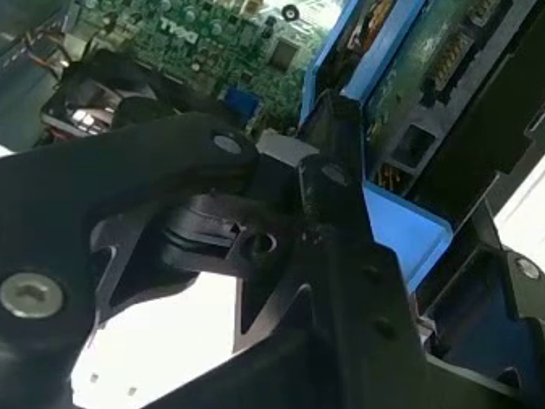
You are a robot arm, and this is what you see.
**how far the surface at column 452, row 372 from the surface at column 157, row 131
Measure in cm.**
~5.8 centimeters

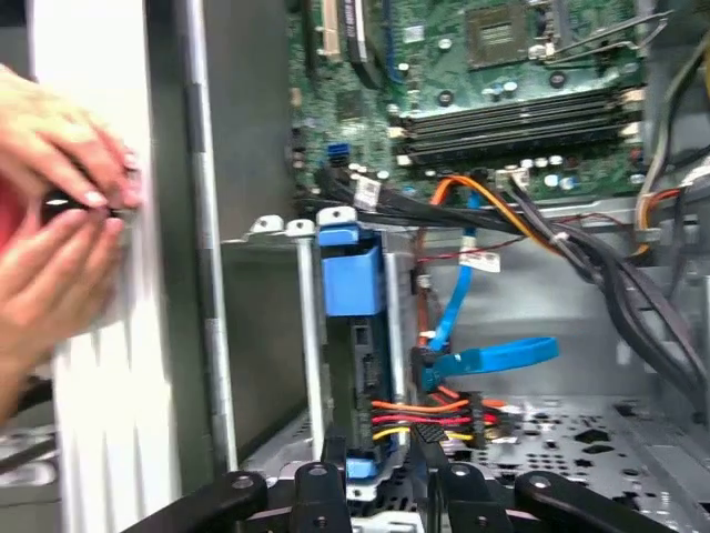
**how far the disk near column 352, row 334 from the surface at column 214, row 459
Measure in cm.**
~8.5 centimeters

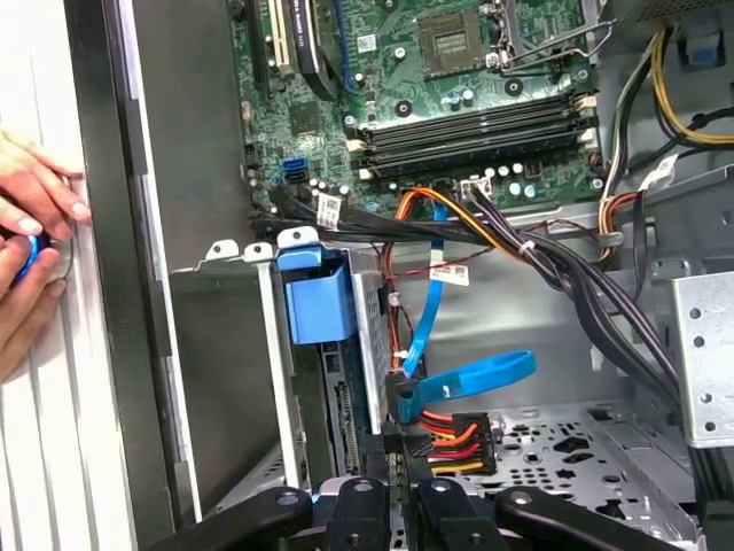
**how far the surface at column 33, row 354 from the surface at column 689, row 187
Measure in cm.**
~49.4 centimeters

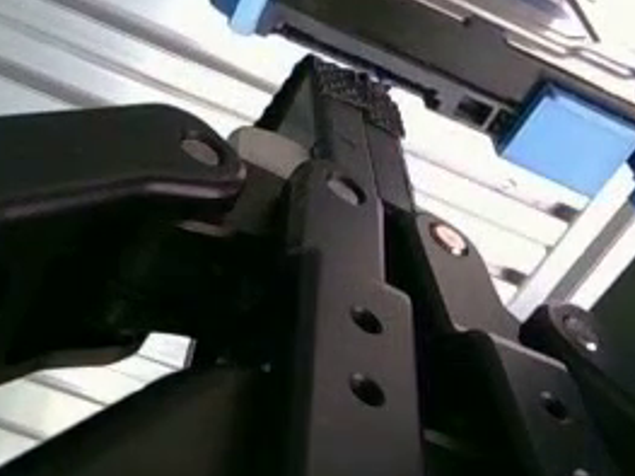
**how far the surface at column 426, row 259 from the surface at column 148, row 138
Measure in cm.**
~3.7 centimeters

